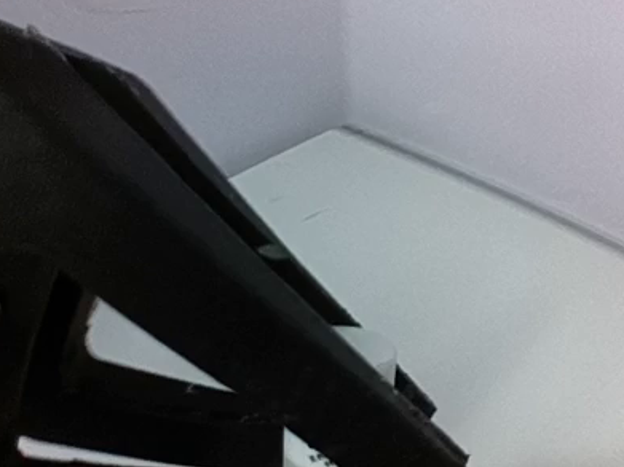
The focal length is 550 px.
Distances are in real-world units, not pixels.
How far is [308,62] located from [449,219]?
34.9 cm

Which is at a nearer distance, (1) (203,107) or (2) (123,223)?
(2) (123,223)

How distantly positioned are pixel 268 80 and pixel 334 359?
767mm

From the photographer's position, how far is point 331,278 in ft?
1.90

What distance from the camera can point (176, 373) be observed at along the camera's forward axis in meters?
0.47

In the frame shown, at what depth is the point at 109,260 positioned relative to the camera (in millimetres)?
49

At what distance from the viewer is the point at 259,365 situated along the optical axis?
5.8 centimetres

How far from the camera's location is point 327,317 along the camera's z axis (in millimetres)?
78

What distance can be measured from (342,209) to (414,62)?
239 millimetres

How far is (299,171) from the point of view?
772 mm

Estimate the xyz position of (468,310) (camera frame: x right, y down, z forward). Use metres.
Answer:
(0.155, 0.075, 0.527)

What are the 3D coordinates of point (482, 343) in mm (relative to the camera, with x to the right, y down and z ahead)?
(159, 102, 489)

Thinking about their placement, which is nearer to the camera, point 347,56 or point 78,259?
point 78,259

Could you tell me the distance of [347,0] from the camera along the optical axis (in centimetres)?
77.1

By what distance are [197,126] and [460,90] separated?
35.6 centimetres

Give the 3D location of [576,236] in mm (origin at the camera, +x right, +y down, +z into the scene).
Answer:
(320, 1, 613)

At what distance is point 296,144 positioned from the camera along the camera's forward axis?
0.88 metres

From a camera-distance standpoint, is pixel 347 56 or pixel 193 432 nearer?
pixel 193 432

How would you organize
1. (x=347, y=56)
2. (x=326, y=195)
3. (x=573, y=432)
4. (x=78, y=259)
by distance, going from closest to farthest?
(x=78, y=259) → (x=573, y=432) → (x=326, y=195) → (x=347, y=56)

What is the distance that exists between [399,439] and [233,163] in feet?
2.48

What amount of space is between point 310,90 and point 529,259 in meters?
0.45

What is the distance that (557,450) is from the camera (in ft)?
1.27

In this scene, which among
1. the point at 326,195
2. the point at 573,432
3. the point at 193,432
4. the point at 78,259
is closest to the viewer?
the point at 78,259
